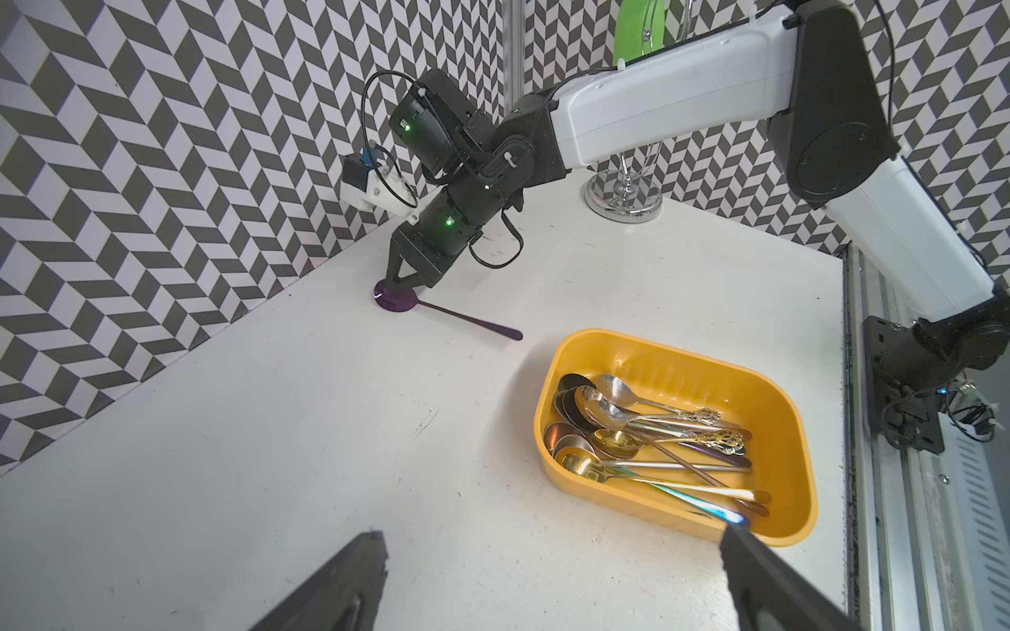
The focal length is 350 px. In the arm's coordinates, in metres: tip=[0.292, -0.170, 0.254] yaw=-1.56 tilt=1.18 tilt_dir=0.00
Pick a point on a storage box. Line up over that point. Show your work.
Storage box: at (678, 377)
Spot straight below the gripper: (517, 617)
Gap right in the image ~ 0.175 m
Gap up in the image ~ 0.199 m
Image right, in the arm's axes = (cos(yaw), sin(yaw)) = (cos(-1.56), sin(-1.56)) = (0.011, -1.000)
Image up, in the arm's axes = (-sin(yaw), cos(yaw)) = (1.000, 0.011)
Move = gap right * image right + gap up * image up = 0.175 * (0.011, -1.000) + 0.199 * (1.000, 0.011) = (0.201, -0.173) m
Goal = tip + move = (0.292, -0.170) + (0.201, -0.173) = (0.493, -0.343) m
Length of the move = sqrt(0.201**2 + (-0.173)**2) = 0.265 m
Lined up before the move (within 0.02 m)? 0.265 >= 0.02, so no
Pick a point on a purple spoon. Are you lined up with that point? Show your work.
Purple spoon: at (397, 301)
Spot straight below the gripper: (517, 617)
Gap right in the image ~ -0.166 m
Gap up in the image ~ 0.316 m
Image right, in the arm's axes = (cos(yaw), sin(yaw)) = (cos(-1.56), sin(-1.56)) = (0.011, -1.000)
Image up, in the arm's axes = (-sin(yaw), cos(yaw)) = (1.000, 0.011)
Move = gap right * image right + gap up * image up = -0.166 * (0.011, -1.000) + 0.316 * (1.000, 0.011) = (0.314, 0.169) m
Goal = tip + move = (0.292, -0.170) + (0.314, 0.169) = (0.606, -0.001) m
Length of the move = sqrt(0.314**2 + 0.169**2) = 0.357 m
Lined up (within 0.02 m)? 0.357 >= 0.02, so no
